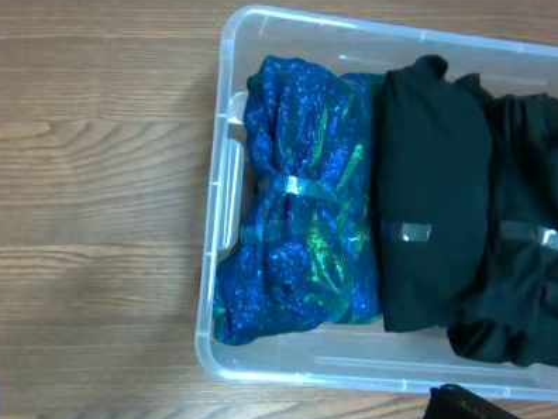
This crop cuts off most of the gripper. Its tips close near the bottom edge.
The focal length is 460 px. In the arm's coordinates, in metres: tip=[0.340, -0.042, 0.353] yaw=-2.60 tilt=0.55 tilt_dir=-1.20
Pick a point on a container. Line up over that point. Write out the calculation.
Container: at (340, 356)
Going straight down, the gripper lands at: (175, 301)
Offset right in the picture: about 0.165 m
Offset up in the picture: about -0.052 m
Picture right, in the arm's axes = (cos(yaw), sin(yaw)) = (cos(-2.60), sin(-2.60)) = (-0.857, -0.516)
Picture up, in the arm's axes = (-sin(yaw), cos(yaw)) = (0.516, -0.857)
Move = offset right * picture right + offset up * picture up = 0.165 * (-0.857, -0.516) + (-0.052) * (0.516, -0.857) = (-0.168, -0.041) m
Goal = tip + move = (0.340, -0.042) + (-0.168, -0.041) = (0.172, -0.083) m
Distance to move = sqrt((-0.168)^2 + (-0.041)^2) = 0.173 m
Lined up before moving (within 0.02 m)? 0.173 >= 0.02, so no
